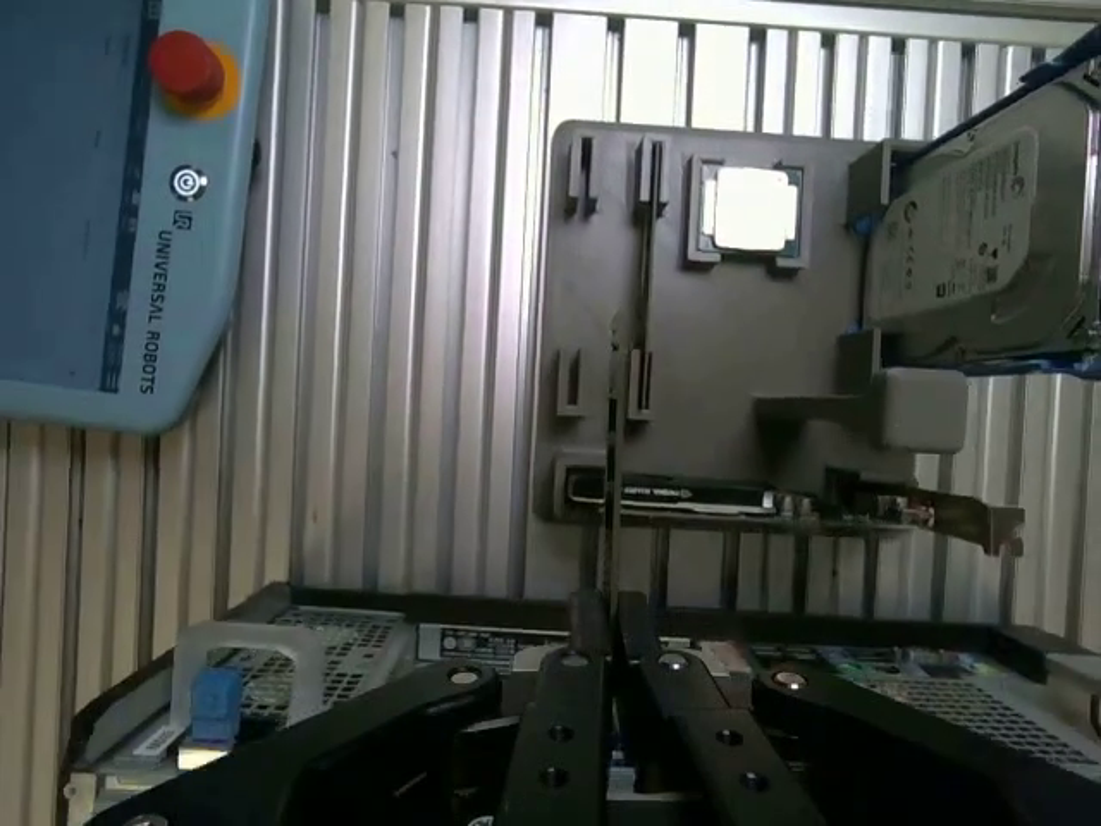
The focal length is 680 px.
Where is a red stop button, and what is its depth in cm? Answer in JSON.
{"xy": [184, 67], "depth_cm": 30.3}
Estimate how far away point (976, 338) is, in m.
0.27
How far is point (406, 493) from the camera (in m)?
0.37
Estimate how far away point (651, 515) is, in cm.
29.9
